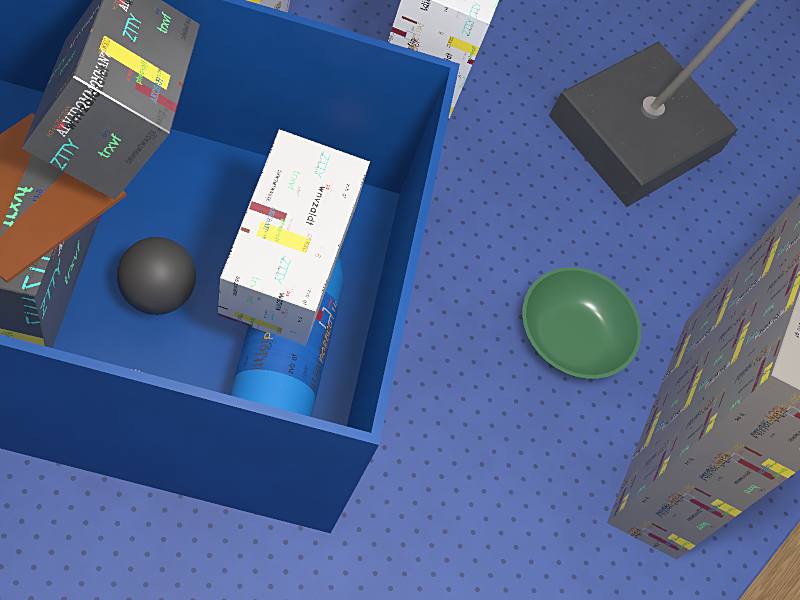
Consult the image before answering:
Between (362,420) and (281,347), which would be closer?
(362,420)

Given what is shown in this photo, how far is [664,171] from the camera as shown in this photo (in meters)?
1.09

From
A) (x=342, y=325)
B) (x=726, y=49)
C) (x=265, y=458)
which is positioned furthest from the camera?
(x=726, y=49)

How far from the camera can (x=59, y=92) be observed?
2.684ft

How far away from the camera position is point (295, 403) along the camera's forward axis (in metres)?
0.90

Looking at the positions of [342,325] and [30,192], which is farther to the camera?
[342,325]

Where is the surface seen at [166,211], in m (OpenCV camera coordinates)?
(-0.181, -0.069, 1.008)

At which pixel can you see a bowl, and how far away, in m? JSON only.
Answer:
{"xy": [581, 323], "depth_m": 1.042}

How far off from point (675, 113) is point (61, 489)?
597 millimetres

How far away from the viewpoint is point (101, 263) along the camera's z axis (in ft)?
3.20

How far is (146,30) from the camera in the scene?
87.2 cm

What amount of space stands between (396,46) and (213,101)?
167 mm

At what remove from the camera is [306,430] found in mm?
775

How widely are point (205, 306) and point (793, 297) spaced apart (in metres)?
0.43

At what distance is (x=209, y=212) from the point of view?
3.335ft

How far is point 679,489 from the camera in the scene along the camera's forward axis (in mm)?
884

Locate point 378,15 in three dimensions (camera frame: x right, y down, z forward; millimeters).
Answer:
(-19, -251, 1151)

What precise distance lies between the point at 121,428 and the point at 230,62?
294mm
